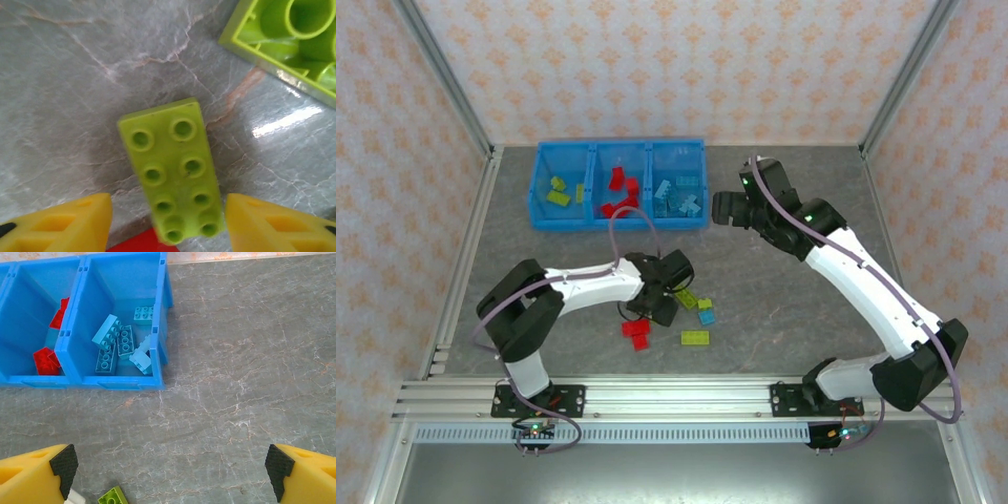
Q: gripper to the lime brick near [173, 168] move?? left right up down fwd back
I need it in cm. Just the number. Count right and down and forward as positive.
A: [0.2, -2.1, -0.2]
